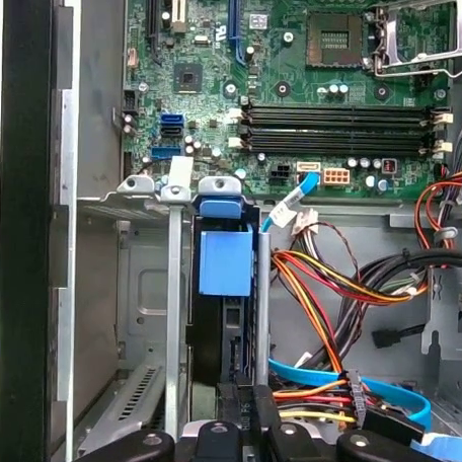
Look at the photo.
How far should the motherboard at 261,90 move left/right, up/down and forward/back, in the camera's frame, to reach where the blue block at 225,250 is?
3.0cm left, 12.1cm down, 13.9cm back
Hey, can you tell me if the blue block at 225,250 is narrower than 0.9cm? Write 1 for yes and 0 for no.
0
